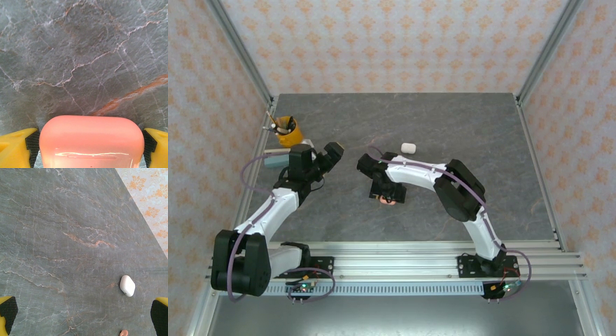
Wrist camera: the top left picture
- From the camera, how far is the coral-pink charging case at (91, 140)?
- Somewhere near 72 mm.
